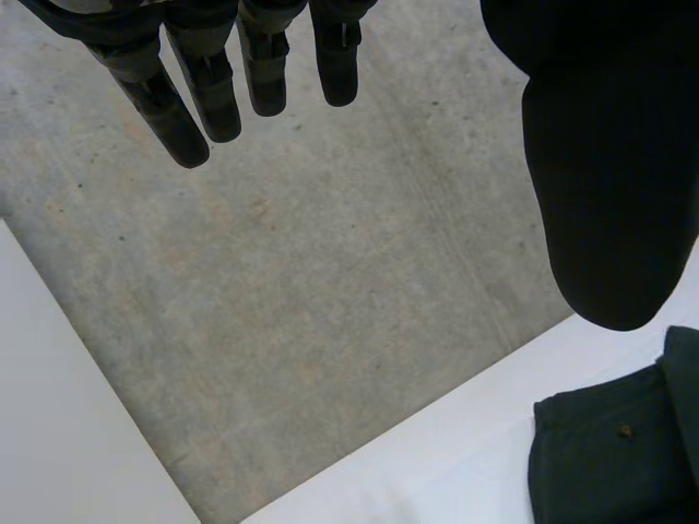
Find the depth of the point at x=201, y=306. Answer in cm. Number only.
64.3
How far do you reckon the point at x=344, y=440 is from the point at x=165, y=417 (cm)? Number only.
27.9
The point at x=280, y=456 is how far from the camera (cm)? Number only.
67.7
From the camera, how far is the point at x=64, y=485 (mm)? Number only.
456
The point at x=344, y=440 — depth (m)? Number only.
0.692
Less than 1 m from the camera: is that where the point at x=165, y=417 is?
Yes.
